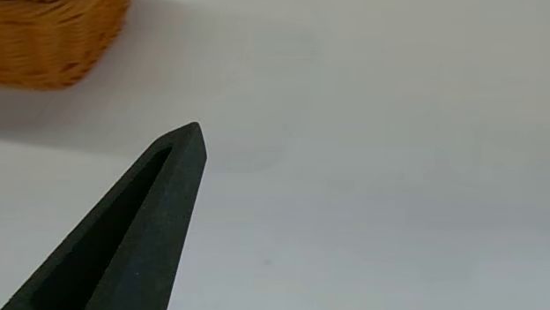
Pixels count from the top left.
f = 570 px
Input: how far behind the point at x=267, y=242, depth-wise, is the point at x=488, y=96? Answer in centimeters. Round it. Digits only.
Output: 12
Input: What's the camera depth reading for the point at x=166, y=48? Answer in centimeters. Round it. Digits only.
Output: 49
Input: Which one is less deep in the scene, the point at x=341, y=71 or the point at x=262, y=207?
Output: point at x=262, y=207
